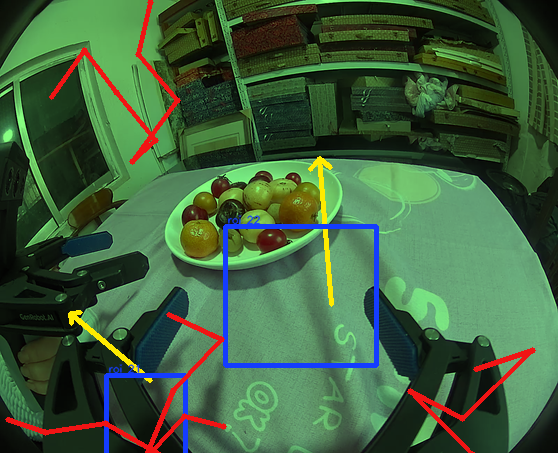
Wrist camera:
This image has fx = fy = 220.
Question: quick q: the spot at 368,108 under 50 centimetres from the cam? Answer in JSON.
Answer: {"value": false}

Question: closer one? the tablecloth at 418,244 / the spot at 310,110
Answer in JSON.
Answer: {"value": "tablecloth at 418,244"}

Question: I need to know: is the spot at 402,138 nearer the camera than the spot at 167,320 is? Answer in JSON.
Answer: {"value": false}

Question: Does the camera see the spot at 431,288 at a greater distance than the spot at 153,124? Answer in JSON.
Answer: {"value": false}

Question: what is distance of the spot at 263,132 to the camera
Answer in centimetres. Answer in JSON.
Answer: {"value_cm": 140.3}

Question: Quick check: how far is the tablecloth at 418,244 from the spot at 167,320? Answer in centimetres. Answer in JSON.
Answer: {"value_cm": 25.6}

